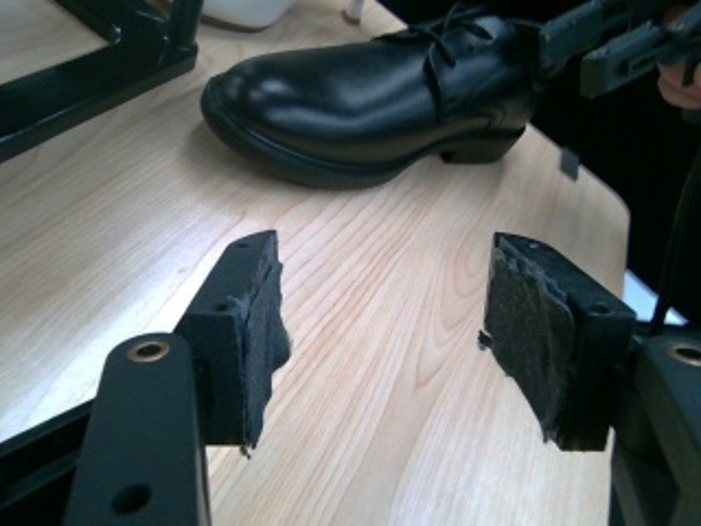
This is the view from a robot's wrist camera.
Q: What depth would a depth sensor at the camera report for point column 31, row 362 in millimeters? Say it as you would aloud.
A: one hundred seventy-two millimetres
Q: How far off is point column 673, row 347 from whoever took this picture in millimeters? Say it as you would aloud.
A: seventy millimetres
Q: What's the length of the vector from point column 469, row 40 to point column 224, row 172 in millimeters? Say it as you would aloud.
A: one hundred sixty-nine millimetres
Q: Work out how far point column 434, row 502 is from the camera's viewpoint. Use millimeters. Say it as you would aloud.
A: two hundred seventeen millimetres
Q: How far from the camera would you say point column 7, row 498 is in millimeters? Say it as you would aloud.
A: fifty-seven millimetres
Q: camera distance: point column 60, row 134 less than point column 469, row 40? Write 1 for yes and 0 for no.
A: 1
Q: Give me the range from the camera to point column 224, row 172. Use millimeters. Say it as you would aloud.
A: two hundred sixty-six millimetres
